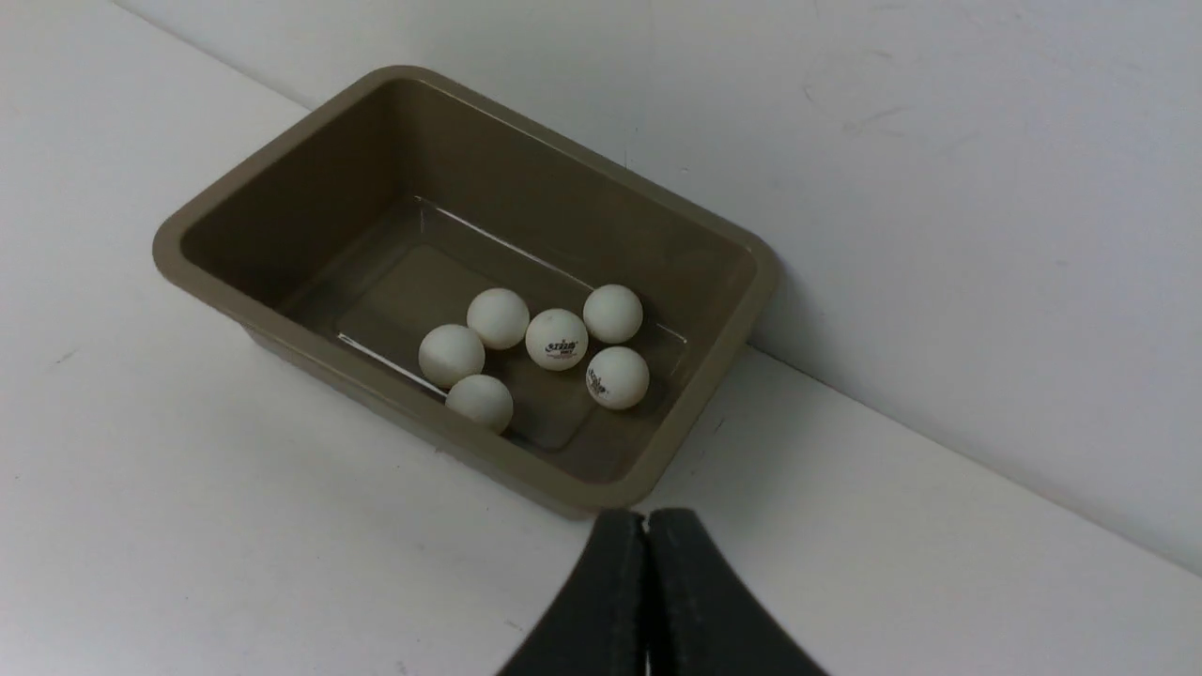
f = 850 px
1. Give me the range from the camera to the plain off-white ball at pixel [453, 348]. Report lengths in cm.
The plain off-white ball at pixel [453, 348] is at a depth of 50.5 cm.
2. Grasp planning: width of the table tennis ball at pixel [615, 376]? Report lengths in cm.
In reality, the table tennis ball at pixel [615, 376] is 3.8 cm wide.
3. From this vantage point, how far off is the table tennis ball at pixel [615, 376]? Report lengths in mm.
The range from the camera to the table tennis ball at pixel [615, 376] is 517 mm.
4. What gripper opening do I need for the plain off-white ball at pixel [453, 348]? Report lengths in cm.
The width of the plain off-white ball at pixel [453, 348] is 3.8 cm.
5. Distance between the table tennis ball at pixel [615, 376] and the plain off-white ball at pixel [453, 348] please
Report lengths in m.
From the table tennis ball at pixel [615, 376] to the plain off-white ball at pixel [453, 348] it is 0.099 m.
